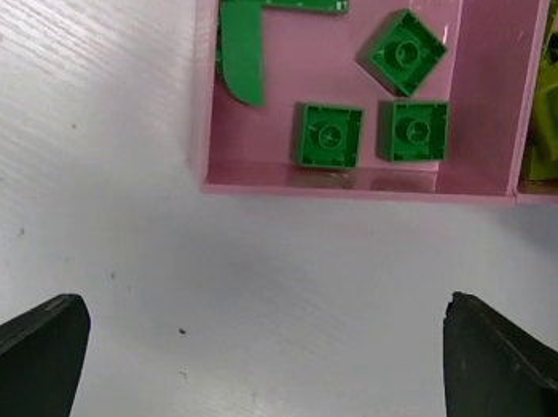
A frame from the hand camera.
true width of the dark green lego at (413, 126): 3.8 cm.
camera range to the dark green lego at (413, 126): 34.3 cm.
